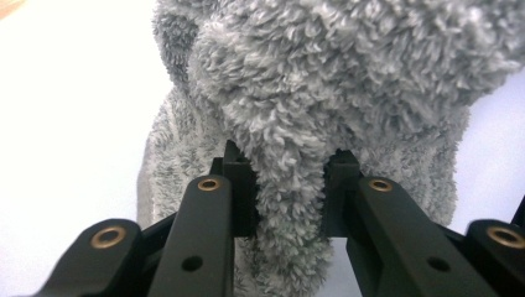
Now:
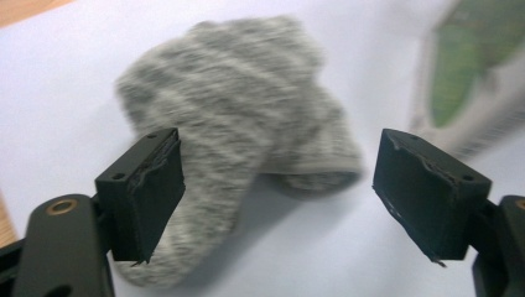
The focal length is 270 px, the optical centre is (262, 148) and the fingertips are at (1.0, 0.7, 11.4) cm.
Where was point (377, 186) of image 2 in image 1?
[190, 187]
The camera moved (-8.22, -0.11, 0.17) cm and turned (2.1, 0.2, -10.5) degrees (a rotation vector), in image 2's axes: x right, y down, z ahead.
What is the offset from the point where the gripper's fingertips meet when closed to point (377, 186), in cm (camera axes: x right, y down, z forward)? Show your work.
In image 1: (190, 187)
Lens distortion: small
Without the rotation = (190, 187) rotated by (-2.1, -0.2, 10.5) degrees = (182, 183)
Disparity in x = 182 - 377 = -195 px
Pixels from centre = 182 - 262 = -80 px
Depth = (focal length * move right - pixels from centre * move ahead) / disparity = (270 * (-8.22) - (-80) * 0.17) / (-195) = (-2219.4 - (-13.6)) / (-195) = -2205.8 / (-195) = 11.3 cm
Right of the camera = (x - centre x) * depth / focal length = (377 - 262) * 11.3 / 270 = 4.8 cm
Down from the camera = (y - centre y) * depth / focal length = (186 - 148) * 11.3 / 270 = 1.6 cm
Offset = (right, down, depth) - fingertips = (4.8, 1.6, 11.3) - (1.0, 0.7, 11.4) = (3.8, 0.9, -0.1) cm
Between the fingers? maybe
